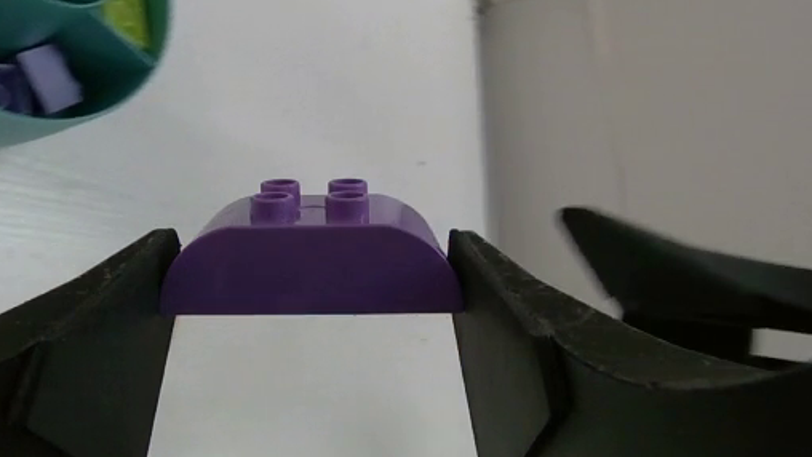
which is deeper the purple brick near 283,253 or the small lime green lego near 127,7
It's the small lime green lego.
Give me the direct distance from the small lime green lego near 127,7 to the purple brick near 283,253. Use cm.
Around 24.3 cm.
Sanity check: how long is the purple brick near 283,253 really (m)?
Roughly 0.052 m.
